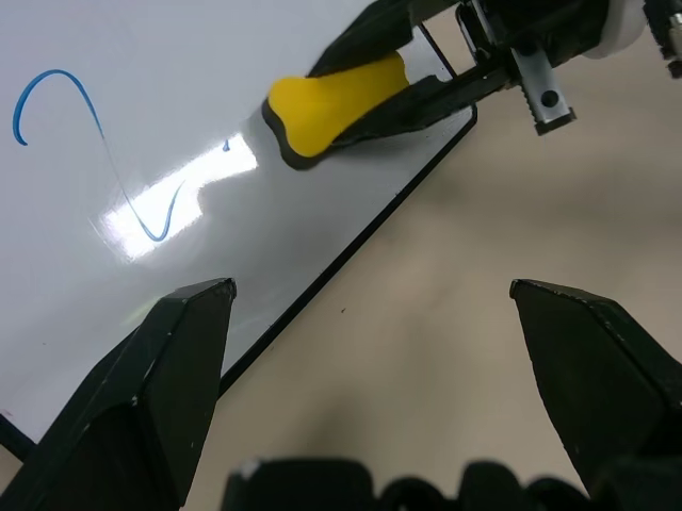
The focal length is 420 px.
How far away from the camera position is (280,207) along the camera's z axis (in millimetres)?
181

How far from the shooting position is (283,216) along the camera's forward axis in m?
0.181

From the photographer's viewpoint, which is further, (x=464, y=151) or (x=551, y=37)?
(x=464, y=151)

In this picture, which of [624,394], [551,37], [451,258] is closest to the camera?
[624,394]

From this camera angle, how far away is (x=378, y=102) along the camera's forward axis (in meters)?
0.184

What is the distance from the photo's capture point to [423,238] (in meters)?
0.207

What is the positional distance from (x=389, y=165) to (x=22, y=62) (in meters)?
0.154

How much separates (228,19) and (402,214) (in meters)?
0.121

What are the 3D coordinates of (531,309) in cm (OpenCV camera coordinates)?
(4.4, 1.2, 9.8)

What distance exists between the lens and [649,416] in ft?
0.202

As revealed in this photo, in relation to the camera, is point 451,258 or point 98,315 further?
point 451,258

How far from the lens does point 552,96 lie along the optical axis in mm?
147

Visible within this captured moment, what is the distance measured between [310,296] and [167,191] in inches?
2.77

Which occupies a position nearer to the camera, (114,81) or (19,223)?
(19,223)

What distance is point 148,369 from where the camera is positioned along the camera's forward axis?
6.2 centimetres

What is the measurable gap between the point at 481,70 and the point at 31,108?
160mm

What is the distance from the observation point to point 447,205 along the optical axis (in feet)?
0.729

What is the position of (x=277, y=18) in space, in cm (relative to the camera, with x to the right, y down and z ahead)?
(-3.0, -11.6, 20.1)

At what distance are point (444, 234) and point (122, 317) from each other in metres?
0.146

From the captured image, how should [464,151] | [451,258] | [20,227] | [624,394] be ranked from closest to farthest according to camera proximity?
[624,394] → [20,227] → [451,258] → [464,151]

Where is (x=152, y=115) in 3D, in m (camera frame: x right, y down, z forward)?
(-0.071, -0.055, 0.159)

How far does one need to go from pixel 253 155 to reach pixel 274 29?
69 millimetres

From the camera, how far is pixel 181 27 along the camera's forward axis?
0.568 ft
